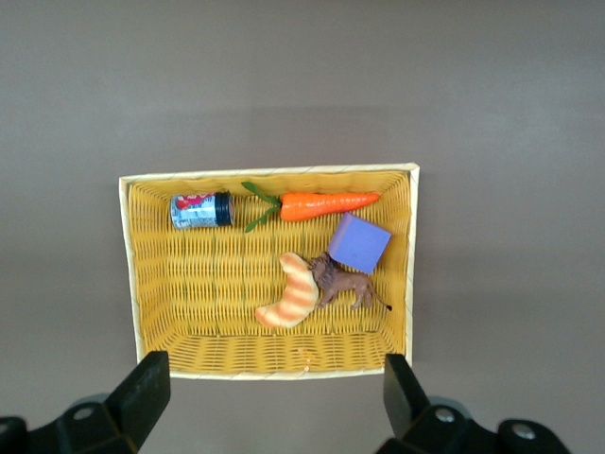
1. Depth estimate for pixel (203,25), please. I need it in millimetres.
505 millimetres
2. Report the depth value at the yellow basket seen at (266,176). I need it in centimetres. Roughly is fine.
48 centimetres
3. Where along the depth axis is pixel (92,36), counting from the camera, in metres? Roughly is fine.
0.51 metres
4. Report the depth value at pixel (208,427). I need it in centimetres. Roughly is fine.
59 centimetres
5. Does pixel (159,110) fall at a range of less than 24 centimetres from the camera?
Nope
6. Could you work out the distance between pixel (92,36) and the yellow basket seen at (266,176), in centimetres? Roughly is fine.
32 centimetres
